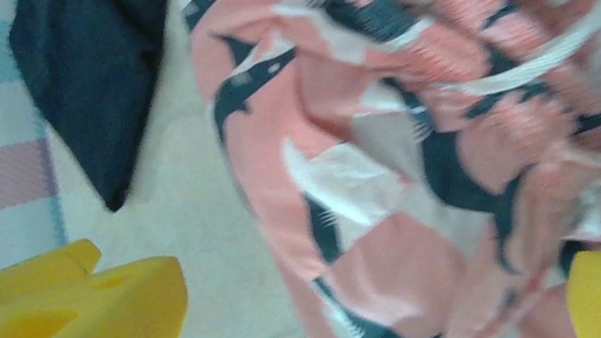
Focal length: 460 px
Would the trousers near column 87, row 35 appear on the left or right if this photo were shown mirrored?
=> right
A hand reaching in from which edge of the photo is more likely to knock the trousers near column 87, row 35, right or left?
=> left
